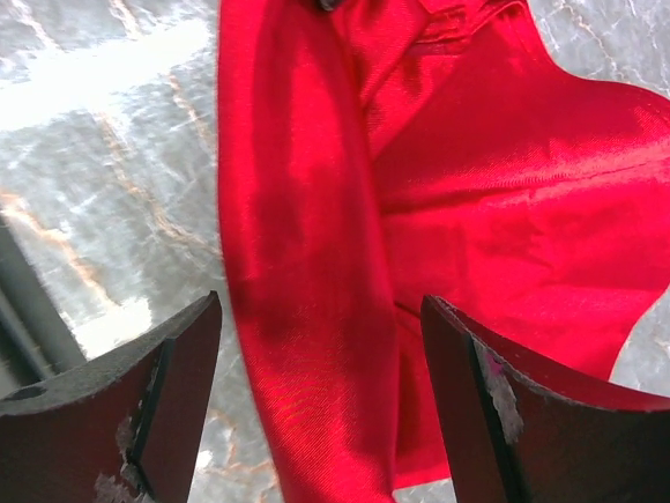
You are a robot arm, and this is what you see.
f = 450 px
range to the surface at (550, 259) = 0.201 m
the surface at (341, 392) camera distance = 0.169 m
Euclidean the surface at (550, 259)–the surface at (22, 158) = 0.209 m
